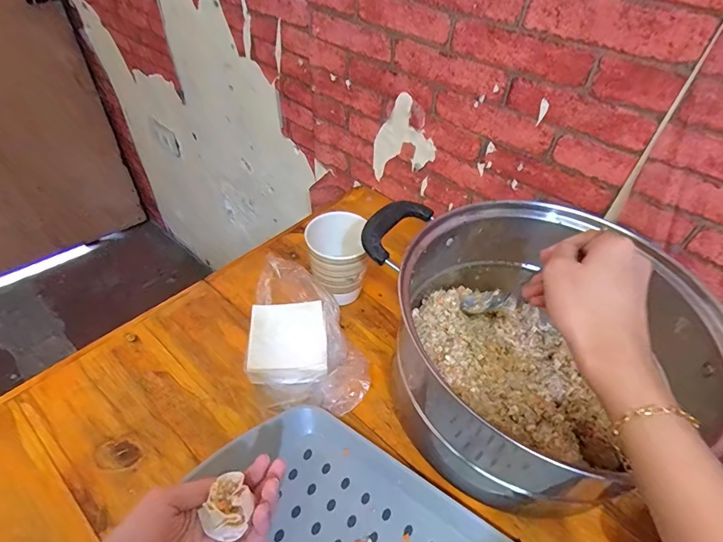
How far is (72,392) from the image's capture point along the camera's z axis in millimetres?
388

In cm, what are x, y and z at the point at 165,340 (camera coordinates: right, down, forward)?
(-21.4, 7.6, 43.8)

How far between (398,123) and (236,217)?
0.642 meters

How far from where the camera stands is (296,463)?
0.356 metres

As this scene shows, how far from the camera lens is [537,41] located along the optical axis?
0.396m

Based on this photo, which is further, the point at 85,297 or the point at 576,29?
the point at 85,297

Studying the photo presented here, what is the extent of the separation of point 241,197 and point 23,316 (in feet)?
2.819

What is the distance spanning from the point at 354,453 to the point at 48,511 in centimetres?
25.0

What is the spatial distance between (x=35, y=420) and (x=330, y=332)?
28.6 centimetres

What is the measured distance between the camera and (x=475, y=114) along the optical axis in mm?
475

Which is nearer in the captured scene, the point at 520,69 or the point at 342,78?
the point at 520,69

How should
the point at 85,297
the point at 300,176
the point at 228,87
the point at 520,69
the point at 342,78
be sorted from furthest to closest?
the point at 85,297, the point at 300,176, the point at 228,87, the point at 342,78, the point at 520,69

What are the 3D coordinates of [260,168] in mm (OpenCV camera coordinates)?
(-218, -220, 878)

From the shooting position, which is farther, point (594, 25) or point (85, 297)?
point (85, 297)

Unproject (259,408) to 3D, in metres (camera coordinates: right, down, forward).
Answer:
(-0.100, 0.134, 0.392)

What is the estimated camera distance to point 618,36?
1.163ft

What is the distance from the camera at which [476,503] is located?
0.346 meters

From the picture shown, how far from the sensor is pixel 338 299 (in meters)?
0.487

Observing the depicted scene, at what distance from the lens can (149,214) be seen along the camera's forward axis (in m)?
1.585

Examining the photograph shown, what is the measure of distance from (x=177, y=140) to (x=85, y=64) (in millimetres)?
364

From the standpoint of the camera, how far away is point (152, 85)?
1.046 metres

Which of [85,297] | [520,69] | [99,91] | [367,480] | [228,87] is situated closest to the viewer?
[367,480]
